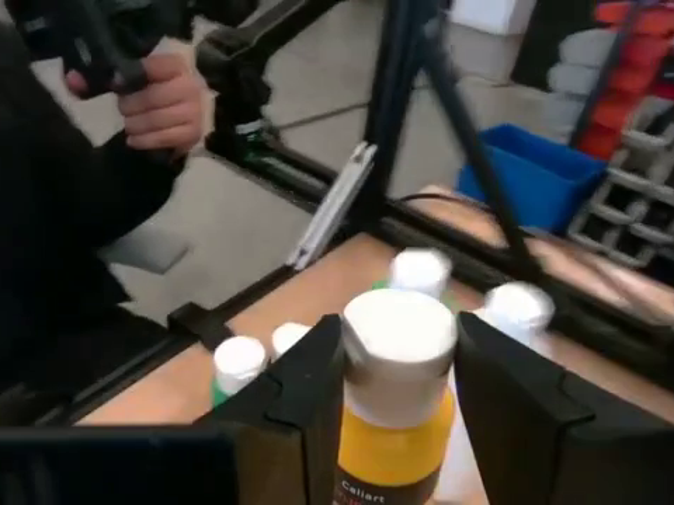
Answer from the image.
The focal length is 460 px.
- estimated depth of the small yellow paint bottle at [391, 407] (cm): 9.9
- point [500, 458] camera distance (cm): 7.6
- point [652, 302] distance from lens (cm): 48.7
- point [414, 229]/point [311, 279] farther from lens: point [414, 229]
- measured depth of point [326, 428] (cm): 7.6
